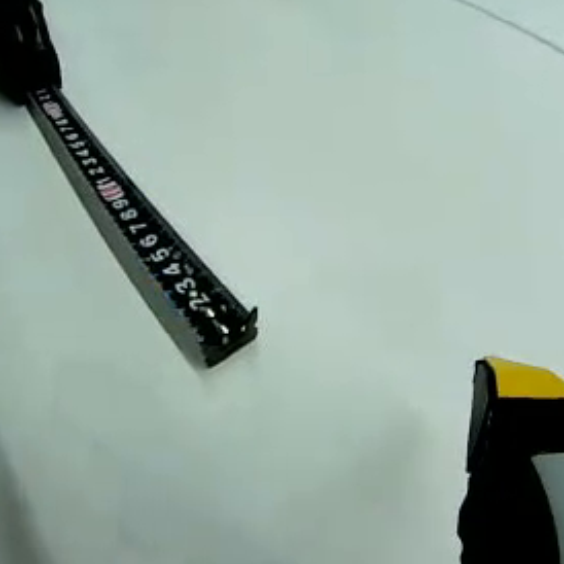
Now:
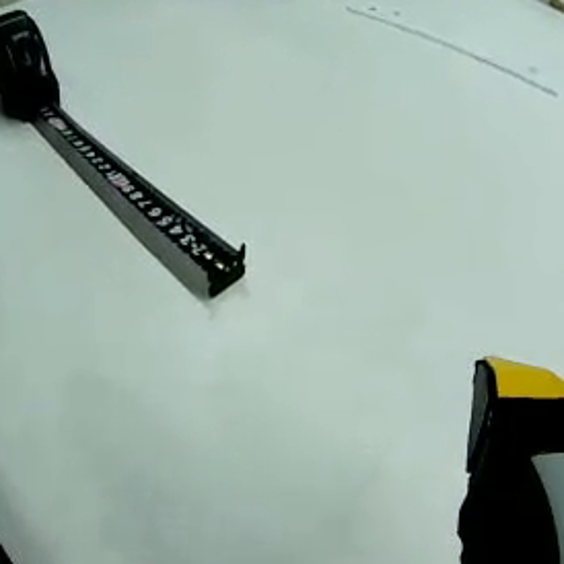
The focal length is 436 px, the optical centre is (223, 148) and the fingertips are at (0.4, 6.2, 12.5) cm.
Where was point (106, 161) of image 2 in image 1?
[93, 156]
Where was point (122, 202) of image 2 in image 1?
[103, 208]
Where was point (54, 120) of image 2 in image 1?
[49, 105]
